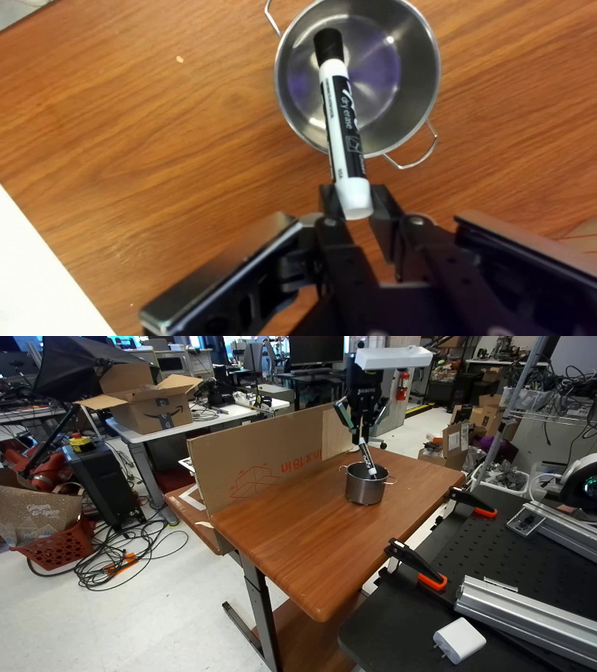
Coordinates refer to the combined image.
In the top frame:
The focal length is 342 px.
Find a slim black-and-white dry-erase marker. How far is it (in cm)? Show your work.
Location: (343, 126)
Edges: (326, 127), (356, 121)
Apparent size = √((356 - 326)² + (127 - 121)²) = 31 px
True size ≈ 1.6 cm
Distance from the camera = focal length · true size / apparent size = 342 · 1.6 / 31 = 17.7 cm
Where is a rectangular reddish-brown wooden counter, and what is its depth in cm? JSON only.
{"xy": [186, 140], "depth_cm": 27.9}
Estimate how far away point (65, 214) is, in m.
0.298
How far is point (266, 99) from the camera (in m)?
0.270
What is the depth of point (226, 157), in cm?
28.3
